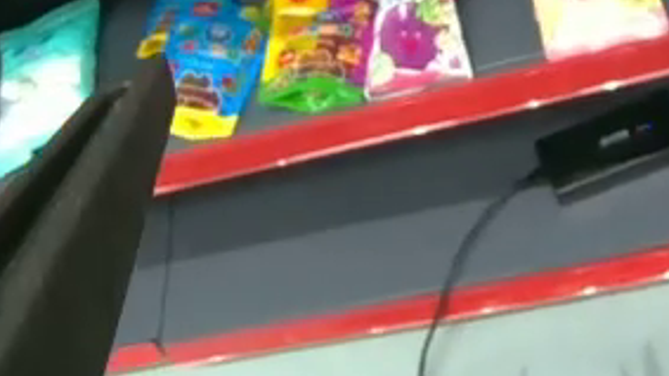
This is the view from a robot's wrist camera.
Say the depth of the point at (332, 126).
about 754 millimeters
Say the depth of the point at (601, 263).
about 984 millimeters
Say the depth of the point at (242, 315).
about 1136 millimeters
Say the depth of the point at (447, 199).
about 1090 millimeters
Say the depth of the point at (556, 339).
about 1064 millimeters
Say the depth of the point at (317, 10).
about 797 millimeters
